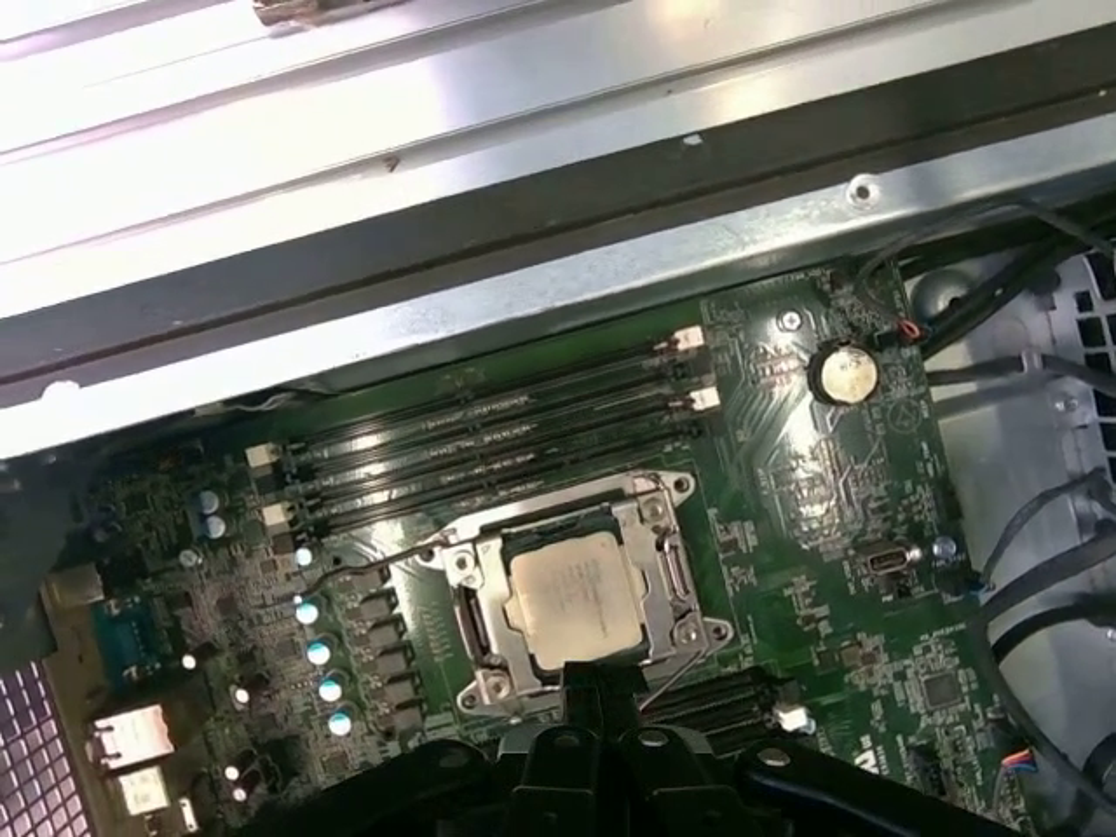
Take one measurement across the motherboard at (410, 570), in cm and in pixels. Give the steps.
Real size ≈ 30.4 cm
Endpoints: (101, 583), (964, 547)
Size in the image = sqrt((964 - 101)^2 + (583 - 547)^2) = 864 px
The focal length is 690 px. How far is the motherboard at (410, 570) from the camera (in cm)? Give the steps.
Depth = focal length * real size / size in the image = 690 * 30.4 / 864 = 24.3 cm
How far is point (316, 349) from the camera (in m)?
0.097
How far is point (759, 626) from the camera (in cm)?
25.4
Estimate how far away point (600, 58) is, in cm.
26.7
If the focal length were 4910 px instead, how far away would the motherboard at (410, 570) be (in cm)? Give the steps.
Depth = focal length * real size / size in the image = 4910 * 30.4 / 864 = 172.8 cm
